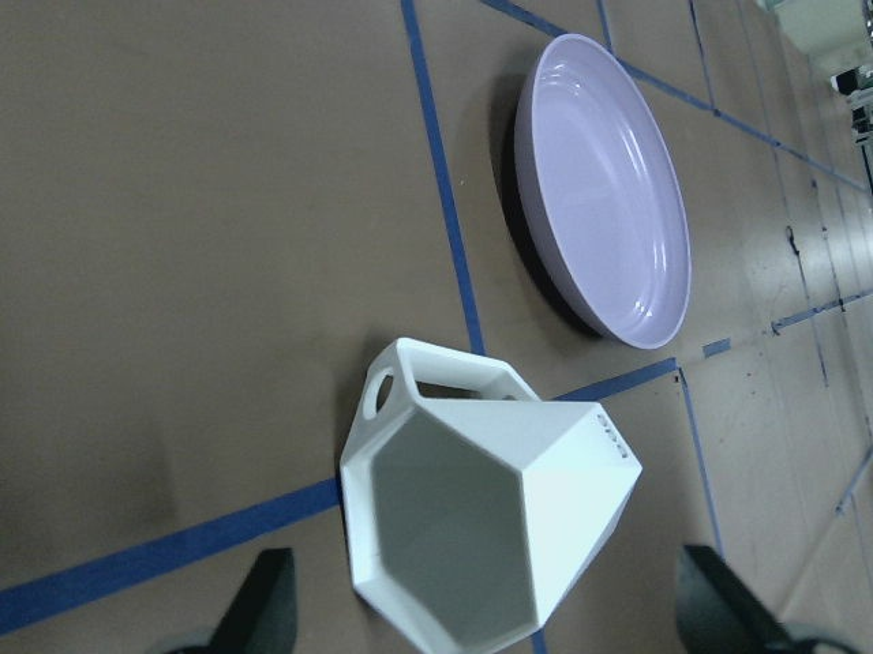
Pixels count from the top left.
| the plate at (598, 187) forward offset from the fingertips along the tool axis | 27.4 cm |
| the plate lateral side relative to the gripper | Right |
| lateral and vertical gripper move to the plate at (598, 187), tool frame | 9.3 cm to the right, then 12.4 cm up |
